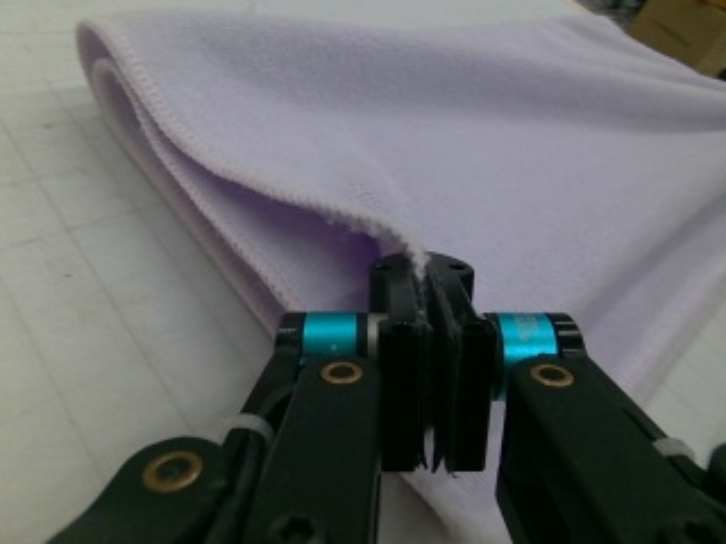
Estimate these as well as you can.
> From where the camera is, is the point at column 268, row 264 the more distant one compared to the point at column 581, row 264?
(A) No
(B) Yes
A
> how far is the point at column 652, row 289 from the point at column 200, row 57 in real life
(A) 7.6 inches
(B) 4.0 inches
A
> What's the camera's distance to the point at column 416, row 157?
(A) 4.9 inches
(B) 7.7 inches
B
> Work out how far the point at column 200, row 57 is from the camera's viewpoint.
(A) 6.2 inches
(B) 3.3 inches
A
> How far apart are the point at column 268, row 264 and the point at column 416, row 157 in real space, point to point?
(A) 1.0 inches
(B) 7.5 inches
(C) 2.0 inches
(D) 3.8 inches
D
